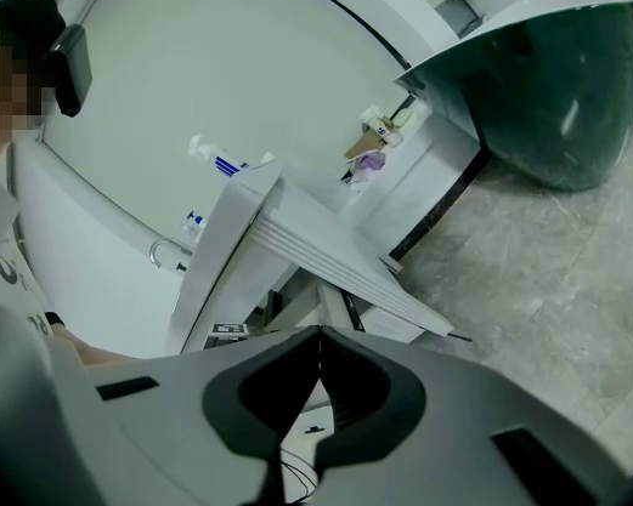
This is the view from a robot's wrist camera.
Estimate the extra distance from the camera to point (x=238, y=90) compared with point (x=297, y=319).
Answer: 0.175m
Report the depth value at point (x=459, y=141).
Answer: 0.616m
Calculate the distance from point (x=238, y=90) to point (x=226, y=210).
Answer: 0.796m
